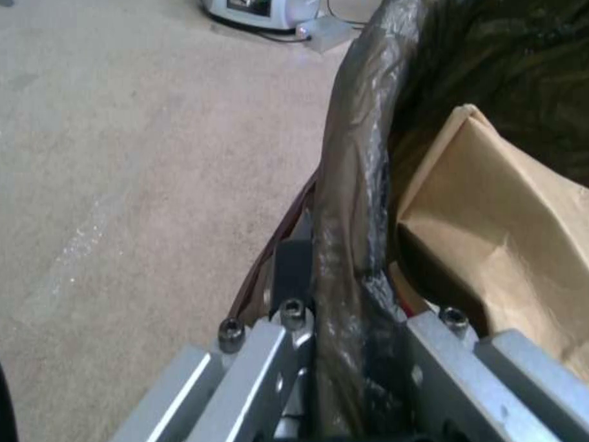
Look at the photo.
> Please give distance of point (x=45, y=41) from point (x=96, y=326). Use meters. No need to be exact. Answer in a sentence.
The straight-line distance between point (x=45, y=41) and point (x=96, y=326) is 0.76 m.
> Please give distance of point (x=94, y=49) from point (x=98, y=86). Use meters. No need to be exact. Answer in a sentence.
The straight-line distance between point (x=94, y=49) and point (x=98, y=86) is 0.18 m.
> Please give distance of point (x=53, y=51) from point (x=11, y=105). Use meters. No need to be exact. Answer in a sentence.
The straight-line distance between point (x=53, y=51) and point (x=11, y=105) is 0.23 m.
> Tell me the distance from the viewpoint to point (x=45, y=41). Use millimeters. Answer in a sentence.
Along the camera's viewing axis, point (x=45, y=41) is 846 mm out.
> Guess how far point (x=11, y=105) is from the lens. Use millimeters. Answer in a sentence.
The z-distance from the camera to point (x=11, y=105) is 659 mm.
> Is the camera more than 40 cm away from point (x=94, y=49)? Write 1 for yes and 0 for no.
1
